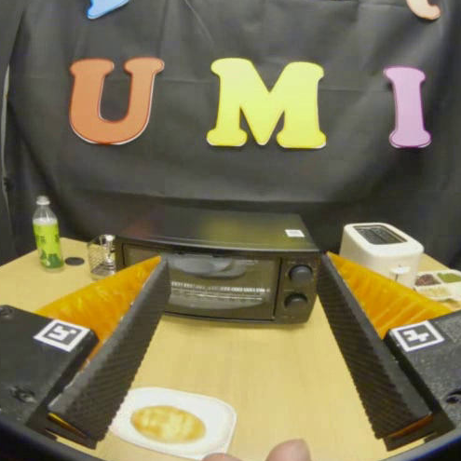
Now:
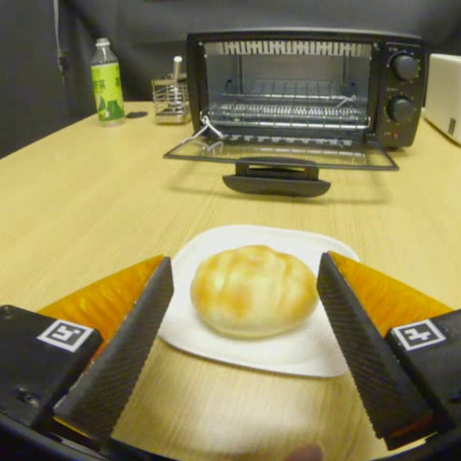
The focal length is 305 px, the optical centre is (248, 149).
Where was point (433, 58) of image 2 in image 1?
[345, 232]
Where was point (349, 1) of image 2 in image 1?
[277, 161]
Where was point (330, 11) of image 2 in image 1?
[257, 173]
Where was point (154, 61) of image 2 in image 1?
[91, 209]
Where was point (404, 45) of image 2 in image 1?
[303, 257]
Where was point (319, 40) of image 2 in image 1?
[227, 255]
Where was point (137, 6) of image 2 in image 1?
[79, 147]
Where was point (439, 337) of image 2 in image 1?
on the gripper
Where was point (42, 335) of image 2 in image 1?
on the gripper
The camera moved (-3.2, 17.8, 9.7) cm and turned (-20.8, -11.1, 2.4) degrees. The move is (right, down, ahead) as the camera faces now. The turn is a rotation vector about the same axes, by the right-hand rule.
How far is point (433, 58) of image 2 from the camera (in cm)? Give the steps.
In image 1: (345, 232)
Lens distortion: too large to triangulate
Depth ≈ 49.3 cm
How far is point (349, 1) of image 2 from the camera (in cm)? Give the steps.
In image 1: (277, 161)
Lens distortion: too large to triangulate
Depth ≈ 68.0 cm
